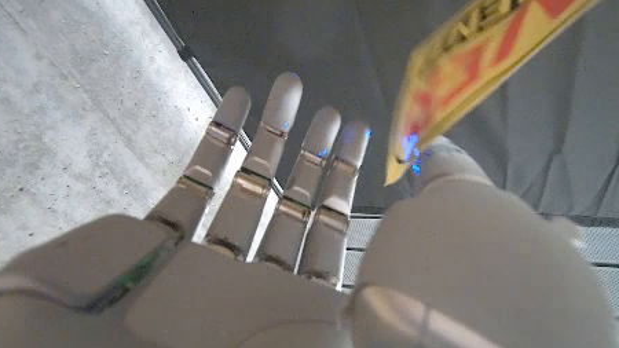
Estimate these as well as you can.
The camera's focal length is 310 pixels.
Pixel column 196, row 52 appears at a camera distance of 683 millimeters.
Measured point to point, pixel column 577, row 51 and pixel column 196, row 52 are 677 millimeters apart.
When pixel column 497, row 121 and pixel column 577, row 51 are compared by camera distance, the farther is pixel column 497, row 121.
